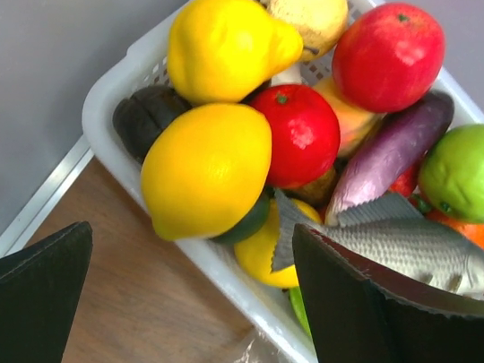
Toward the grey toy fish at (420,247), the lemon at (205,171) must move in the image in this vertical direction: down.
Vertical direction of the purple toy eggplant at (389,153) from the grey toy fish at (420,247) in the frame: up
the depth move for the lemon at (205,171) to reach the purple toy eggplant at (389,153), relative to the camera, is farther
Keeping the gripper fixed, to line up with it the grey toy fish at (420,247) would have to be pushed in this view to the left.
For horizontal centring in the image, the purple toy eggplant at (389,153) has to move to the left.
